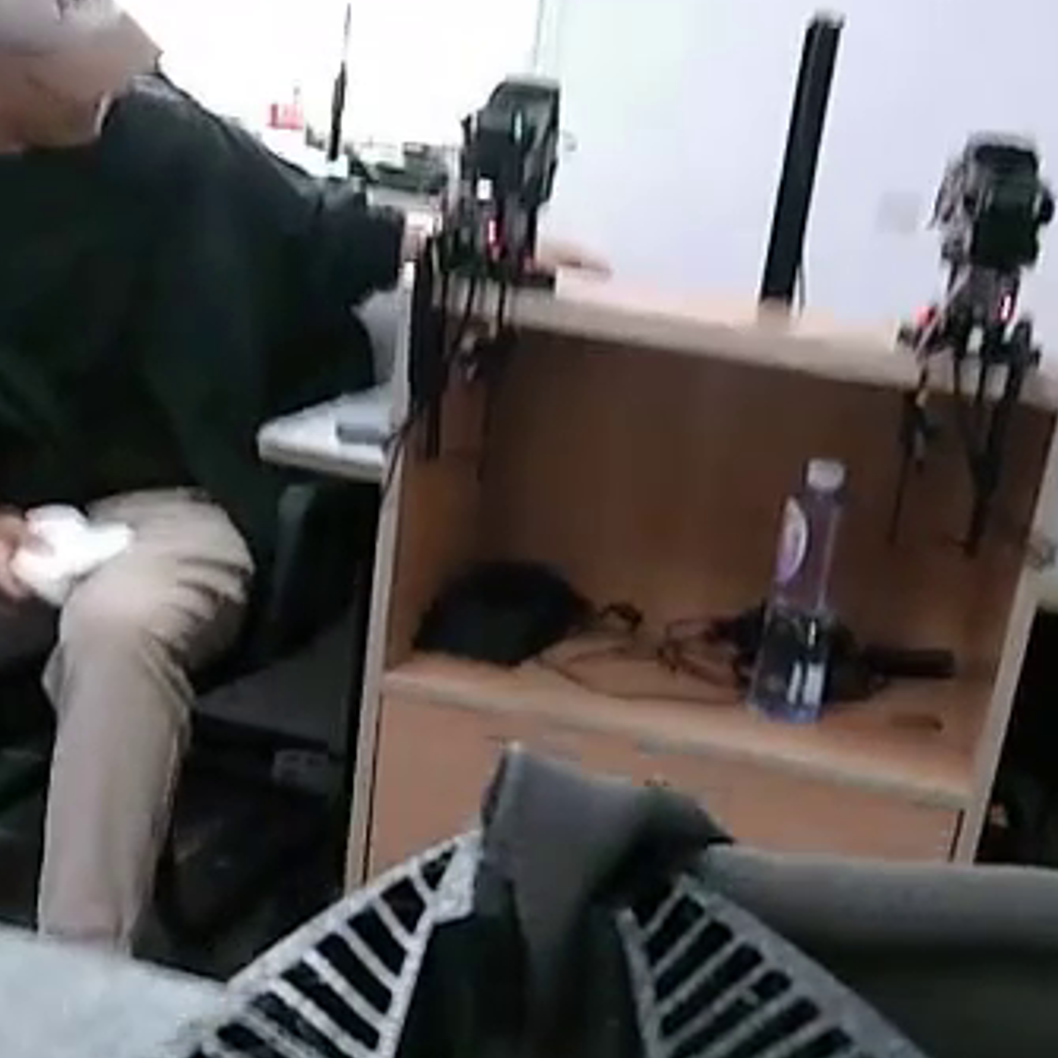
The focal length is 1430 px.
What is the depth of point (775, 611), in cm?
121.5
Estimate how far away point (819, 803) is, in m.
1.14
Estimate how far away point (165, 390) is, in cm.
159.0
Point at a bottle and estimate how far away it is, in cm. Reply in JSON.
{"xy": [806, 589], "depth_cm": 121.1}
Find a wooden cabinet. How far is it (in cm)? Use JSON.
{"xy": [696, 510], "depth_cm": 133.2}
